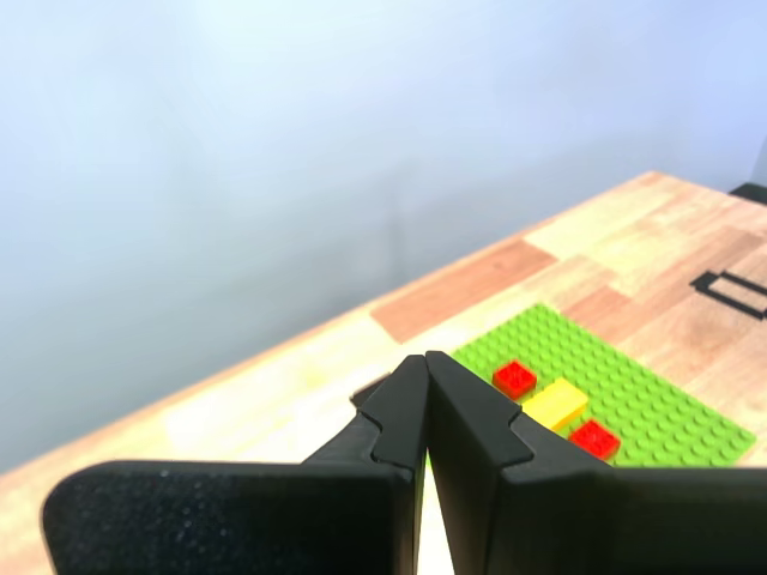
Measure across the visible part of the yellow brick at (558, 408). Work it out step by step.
Actual size ≈ 3.7 cm
Endpoints: (544, 389), (567, 421)
Size in the image = sqrt((567 - 544)^2 + (421 - 389)^2) = 39 px
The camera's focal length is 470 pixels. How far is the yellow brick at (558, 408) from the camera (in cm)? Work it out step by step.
Distance = focal length * actual size / size in the image = 470 * 3.7 / 39 = 44.6 cm
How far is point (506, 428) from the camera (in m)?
0.068
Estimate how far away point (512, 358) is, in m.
0.526
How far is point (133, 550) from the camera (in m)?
0.037
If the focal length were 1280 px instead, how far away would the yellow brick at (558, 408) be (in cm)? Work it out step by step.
Distance = focal length * actual size / size in the image = 1280 * 3.7 / 39 = 121.4 cm
